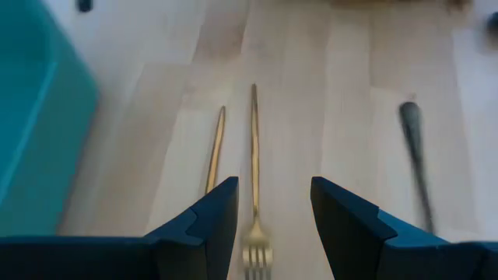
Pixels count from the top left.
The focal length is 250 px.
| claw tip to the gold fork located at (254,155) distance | 11.7 centimeters |
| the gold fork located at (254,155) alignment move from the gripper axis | left 0.7 centimeters, down 3.3 centimeters |
